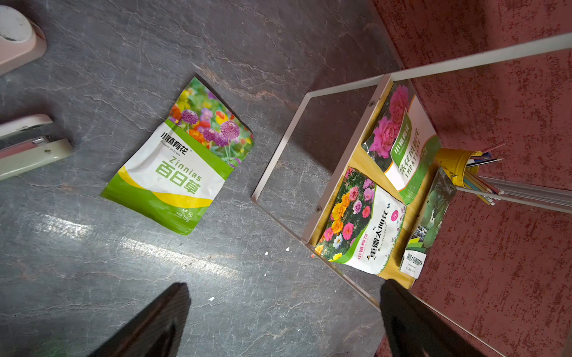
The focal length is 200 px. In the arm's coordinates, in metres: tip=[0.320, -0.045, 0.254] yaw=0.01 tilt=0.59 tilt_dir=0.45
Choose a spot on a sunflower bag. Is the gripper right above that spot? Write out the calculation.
Sunflower bag: pixel (167, 182)
Going straight down, the gripper lands at: (200, 182)
Offset right in the image ≈ -0.040 m
Offset up in the image ≈ 0.003 m
Image right, in the arm's axes = (cos(yaw), sin(yaw)) = (cos(0.01), sin(0.01)) = (1.000, 0.010)
Image up, in the arm's axes = (-sin(yaw), cos(yaw)) = (-0.010, 1.000)
Move = offset right · image right + offset up · image up = -0.040 · (1.000, 0.010) + 0.003 · (-0.010, 1.000) = (-0.040, 0.003) m
New position = tip + move = (0.320, -0.045) + (-0.040, 0.003) = (0.280, -0.042) m
Length of the move = √((-0.040)² + 0.003²) = 0.040 m
Lined up (within 0.02 m)? 0.040 ≥ 0.02, so no
